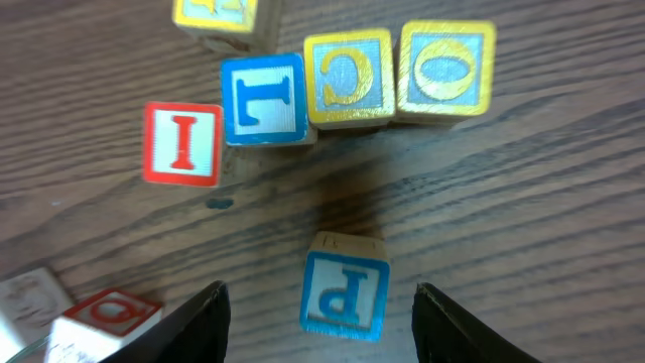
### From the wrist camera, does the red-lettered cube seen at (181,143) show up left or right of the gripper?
left

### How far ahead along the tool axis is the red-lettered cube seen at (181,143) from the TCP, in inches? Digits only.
1.6

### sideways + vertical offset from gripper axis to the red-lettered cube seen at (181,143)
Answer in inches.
2.0 to the left, 1.3 up

